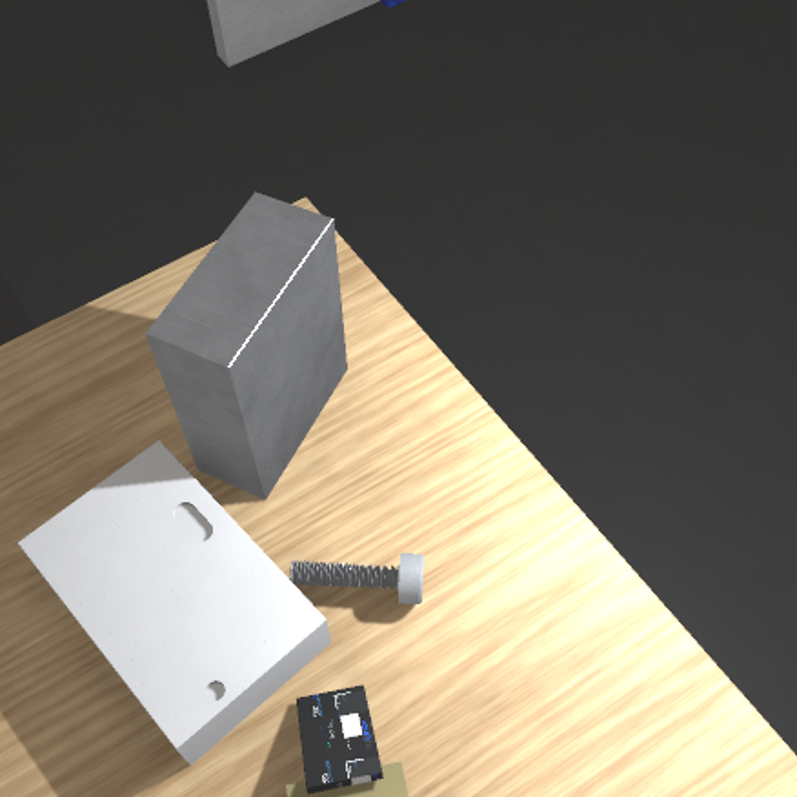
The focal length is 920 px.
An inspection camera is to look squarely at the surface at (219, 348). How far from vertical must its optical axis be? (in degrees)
0 degrees

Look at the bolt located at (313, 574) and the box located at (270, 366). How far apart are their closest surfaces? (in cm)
6.9 centimeters

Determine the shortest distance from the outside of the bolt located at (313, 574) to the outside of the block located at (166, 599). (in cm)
0.4 centimeters

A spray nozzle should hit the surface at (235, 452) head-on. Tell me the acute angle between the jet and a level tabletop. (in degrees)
0 degrees

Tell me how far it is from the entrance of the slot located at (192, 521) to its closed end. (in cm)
0.5 centimeters

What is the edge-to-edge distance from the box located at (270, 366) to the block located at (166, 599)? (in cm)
1.6 centimeters

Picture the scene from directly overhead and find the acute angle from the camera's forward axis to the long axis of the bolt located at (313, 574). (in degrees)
87 degrees

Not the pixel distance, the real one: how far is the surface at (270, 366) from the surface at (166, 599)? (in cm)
18.5 centimeters

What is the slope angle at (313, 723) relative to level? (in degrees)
32 degrees

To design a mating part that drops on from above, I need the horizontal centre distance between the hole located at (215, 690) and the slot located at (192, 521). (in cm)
13.2 centimeters

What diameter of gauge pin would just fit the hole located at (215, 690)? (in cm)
1.4 centimeters

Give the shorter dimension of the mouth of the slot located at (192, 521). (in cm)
1.8 centimeters

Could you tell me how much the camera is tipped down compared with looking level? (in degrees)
56 degrees

